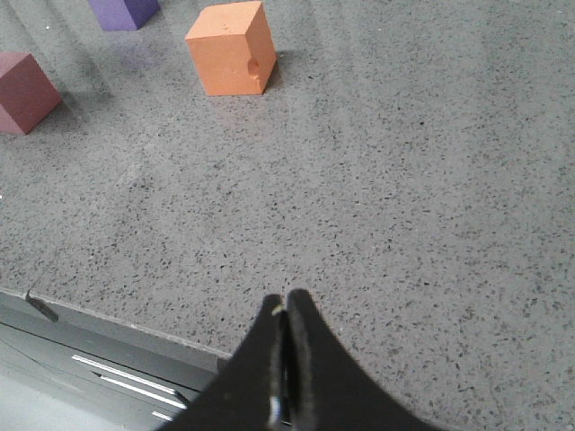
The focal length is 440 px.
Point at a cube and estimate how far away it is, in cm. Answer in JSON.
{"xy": [230, 44], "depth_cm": 39.2}
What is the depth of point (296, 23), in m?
0.504
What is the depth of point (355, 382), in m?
0.073
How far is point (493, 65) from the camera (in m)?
0.380
